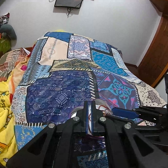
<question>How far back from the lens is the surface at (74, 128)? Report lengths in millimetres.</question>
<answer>70mm</answer>
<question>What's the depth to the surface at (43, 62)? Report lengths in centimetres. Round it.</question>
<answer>34cm</answer>
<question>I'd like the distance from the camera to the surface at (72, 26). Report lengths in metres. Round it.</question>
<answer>1.04m</answer>
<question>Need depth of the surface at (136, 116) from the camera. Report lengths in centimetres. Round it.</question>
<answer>12cm</answer>
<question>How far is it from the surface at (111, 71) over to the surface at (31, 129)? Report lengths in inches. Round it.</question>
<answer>19in</answer>
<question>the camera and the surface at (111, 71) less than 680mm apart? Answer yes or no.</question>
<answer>yes</answer>
